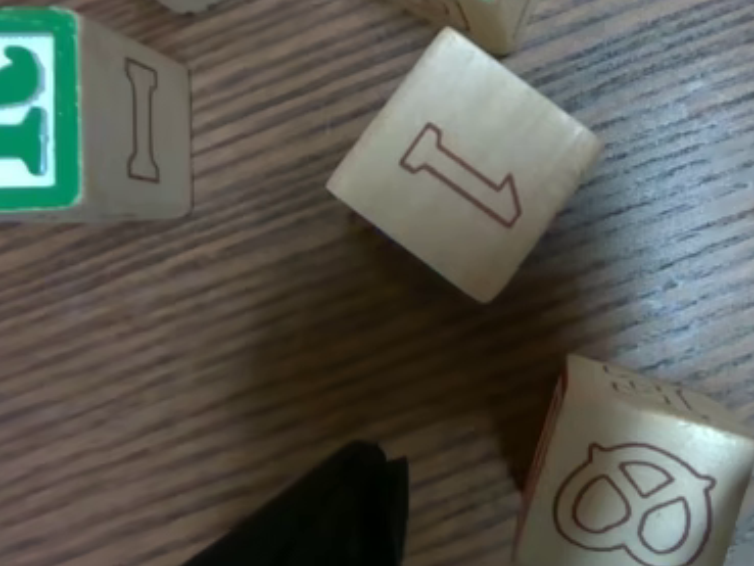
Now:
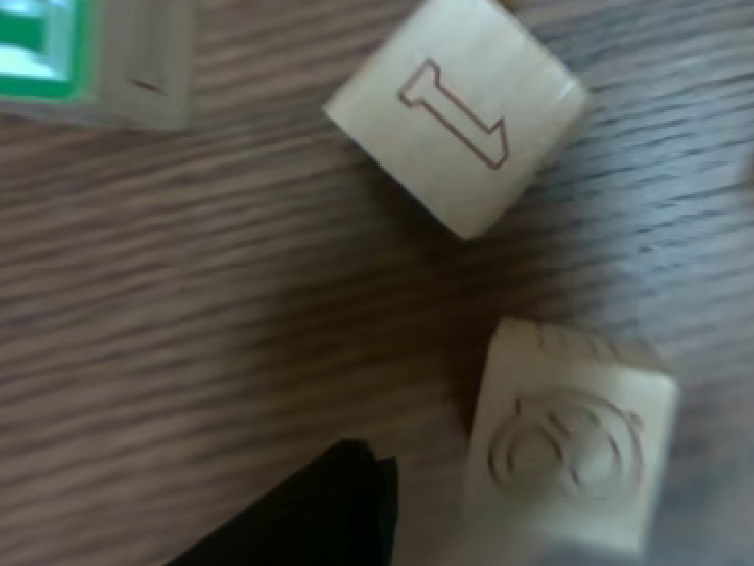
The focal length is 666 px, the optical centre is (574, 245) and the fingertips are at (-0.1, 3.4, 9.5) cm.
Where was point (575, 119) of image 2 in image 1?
[586, 165]
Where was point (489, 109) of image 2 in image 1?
[495, 165]
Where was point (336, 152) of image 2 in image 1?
[341, 220]
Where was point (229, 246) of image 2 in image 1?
[243, 329]
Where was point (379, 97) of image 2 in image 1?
[380, 166]
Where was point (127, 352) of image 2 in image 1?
[151, 450]
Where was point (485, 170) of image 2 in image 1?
[498, 229]
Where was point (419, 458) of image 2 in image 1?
[462, 526]
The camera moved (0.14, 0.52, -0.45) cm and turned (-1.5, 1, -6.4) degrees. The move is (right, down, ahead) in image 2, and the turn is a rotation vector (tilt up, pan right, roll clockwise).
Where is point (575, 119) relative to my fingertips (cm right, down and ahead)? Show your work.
In image 1: (586, 165)
Lens distortion: small
With the camera's turn undone = (586, 165) rotated by (1.5, -1, 6.4) degrees = (584, 149)
Parallax in y = 149 − 119 = 30 px
Pixels from centre = 149 − 245 = -96 px
Depth = (focal length × move down − pixels from centre × move ahead) ÷ parallax = (666 × 0.52 − (-96) × (-0.45)) ÷ 30 = (346.32 − 43.2) ÷ 30 = 303.12 ÷ 30 = 10.1 cm
Right of the camera = (x − centre x) × depth ÷ focal length = (575 − 574) × 10.1 ÷ 666 = 0.0 cm
Down from the camera = (y − centre y) × depth ÷ focal length = (119 − 245) × 10.1 ÷ 666 = -1.9 cm
From the fingertips = (right, down, depth) − fingertips = (0.0, -1.9, 10.1) − (-0.1, 3.4, 9.5) = (0.1, -5.3, 0.6) cm
Would the fingertips close on that exact spot? no
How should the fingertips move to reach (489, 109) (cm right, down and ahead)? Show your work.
In image 1: (495, 165)
Lens distortion: small
With the camera's turn undone = (495, 165) rotated by (1.5, -1, 6.4) degrees = (493, 138)
Parallax in y = 138 − 109 = 29 px
Pixels from centre = 138 − 245 = -107 px
Depth = (focal length × move down − pixels from centre × move ahead) ÷ parallax = (666 × 0.52 − (-107) × (-0.45)) ÷ 29 = (346.32 − 48.15) ÷ 29 = 298.17 ÷ 29 = 10.3 cm
Right of the camera = (x − centre x) × depth ÷ focal length = (489 − 574) × 10.3 ÷ 666 = -1.3 cm
Down from the camera = (y − centre y) × depth ÷ focal length = (109 − 245) × 10.3 ÷ 666 = -2.1 cm
From the fingertips = (right, down, depth) − fingertips = (-1.3, -2.1, 10.3) − (-0.1, 3.4, 9.5) = (-1.2, -5.5, 0.8) cm
Would the fingertips close on that exact spot? no
